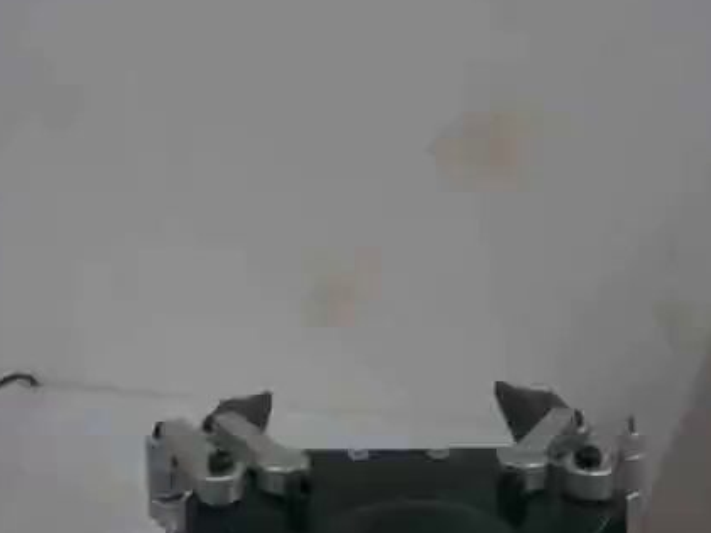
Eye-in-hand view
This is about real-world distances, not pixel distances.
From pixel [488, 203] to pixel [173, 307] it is thirty-eight centimetres.
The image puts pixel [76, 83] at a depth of fifty-eight centimetres.
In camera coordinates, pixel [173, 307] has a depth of sixty-four centimetres.
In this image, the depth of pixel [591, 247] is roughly sixty-one centimetres.
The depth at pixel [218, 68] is fifty-seven centimetres.
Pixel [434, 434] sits fifty-nine centimetres from the camera.
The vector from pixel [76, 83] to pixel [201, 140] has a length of fourteen centimetres.
